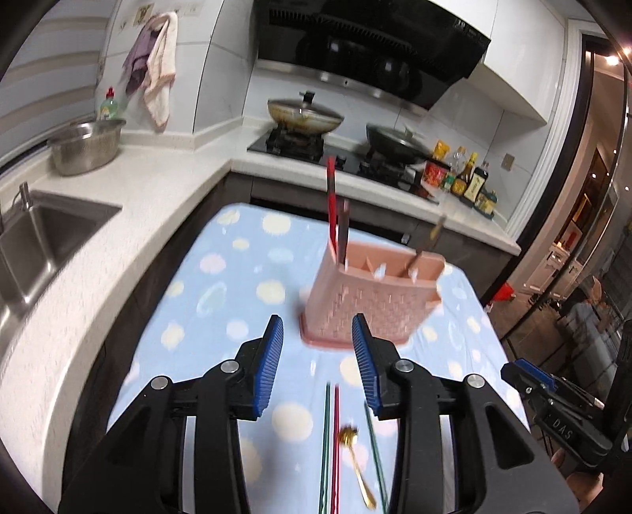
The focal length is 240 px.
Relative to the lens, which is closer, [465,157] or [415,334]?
[415,334]

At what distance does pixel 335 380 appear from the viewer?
29.3 centimetres

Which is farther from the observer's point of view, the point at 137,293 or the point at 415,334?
the point at 415,334

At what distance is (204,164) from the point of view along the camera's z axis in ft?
1.890

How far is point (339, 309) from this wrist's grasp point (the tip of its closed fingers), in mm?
159

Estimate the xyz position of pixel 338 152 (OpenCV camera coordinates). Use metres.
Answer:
(0.102, -0.478, 1.046)

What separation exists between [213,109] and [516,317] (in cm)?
305.3

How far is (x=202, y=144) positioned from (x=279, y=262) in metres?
0.557

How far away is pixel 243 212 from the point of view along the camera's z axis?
1.716 feet

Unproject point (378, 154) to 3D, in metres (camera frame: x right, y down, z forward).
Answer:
(0.279, -0.462, 1.008)

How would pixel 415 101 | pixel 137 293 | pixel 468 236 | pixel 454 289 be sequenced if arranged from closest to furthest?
1. pixel 137 293
2. pixel 454 289
3. pixel 468 236
4. pixel 415 101

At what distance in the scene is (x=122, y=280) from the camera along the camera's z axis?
24.4 cm

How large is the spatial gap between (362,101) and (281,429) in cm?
131.9

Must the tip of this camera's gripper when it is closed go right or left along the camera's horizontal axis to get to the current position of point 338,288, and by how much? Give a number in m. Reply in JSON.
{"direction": "right", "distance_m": 0.024}

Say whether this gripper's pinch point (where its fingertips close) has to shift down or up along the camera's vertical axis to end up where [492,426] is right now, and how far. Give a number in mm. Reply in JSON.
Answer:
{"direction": "down", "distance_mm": 18}

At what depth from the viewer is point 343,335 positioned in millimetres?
320

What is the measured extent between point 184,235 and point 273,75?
1.004m

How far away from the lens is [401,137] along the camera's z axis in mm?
873

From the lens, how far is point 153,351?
0.239 meters

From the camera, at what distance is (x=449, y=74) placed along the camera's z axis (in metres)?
0.712

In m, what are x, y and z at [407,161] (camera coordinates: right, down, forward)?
(0.380, -0.397, 0.911)

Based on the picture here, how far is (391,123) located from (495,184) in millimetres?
710

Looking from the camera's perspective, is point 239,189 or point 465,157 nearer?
point 239,189

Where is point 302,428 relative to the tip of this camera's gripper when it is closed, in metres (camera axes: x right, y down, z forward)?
(-0.016, 0.163, 0.099)

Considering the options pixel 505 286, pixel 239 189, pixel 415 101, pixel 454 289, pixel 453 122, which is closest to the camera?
pixel 454 289

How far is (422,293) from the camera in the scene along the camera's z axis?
0.922 feet

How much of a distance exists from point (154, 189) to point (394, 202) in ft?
2.281
